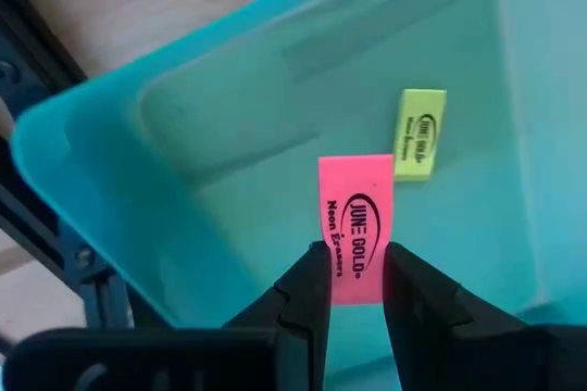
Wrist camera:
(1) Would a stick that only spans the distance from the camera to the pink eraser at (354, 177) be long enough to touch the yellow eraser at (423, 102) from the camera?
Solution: No
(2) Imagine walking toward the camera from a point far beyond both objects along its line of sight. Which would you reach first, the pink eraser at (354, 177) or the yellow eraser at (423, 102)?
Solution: The yellow eraser
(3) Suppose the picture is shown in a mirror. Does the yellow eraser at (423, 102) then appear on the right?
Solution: No
